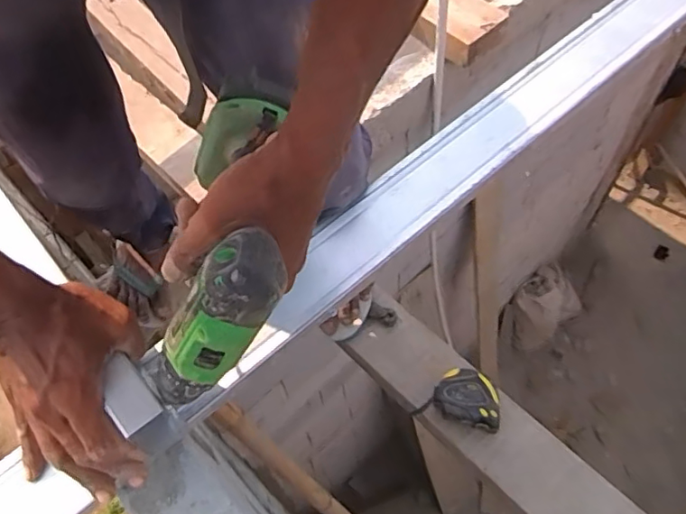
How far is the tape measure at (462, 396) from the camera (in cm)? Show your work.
Edges: (432, 400), (499, 400)
Real size ≈ 9.7 cm
Size in the image = 499 - 432 = 67 px
Focal length ≈ 580 px
Distance = focal length × real size / size in the image = 580 × 9.7 / 67 = 84.0 cm
